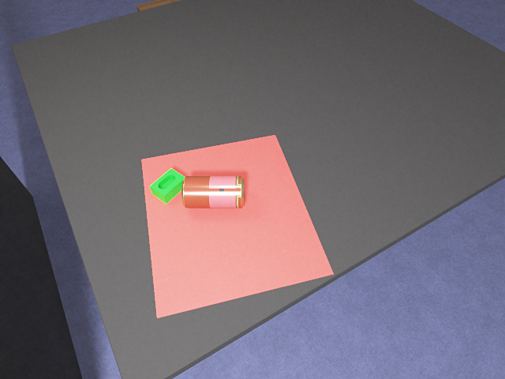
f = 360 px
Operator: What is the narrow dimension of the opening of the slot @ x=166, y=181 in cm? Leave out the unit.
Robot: 2.2
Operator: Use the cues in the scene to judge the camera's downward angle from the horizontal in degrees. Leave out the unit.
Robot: 53
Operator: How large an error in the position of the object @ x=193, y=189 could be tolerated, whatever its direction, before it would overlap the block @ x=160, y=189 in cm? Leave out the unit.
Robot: 1.2
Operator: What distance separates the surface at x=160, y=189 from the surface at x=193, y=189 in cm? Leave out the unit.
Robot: 8.8
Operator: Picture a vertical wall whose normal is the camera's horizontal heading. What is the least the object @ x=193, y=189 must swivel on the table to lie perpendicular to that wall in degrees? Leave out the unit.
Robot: 90
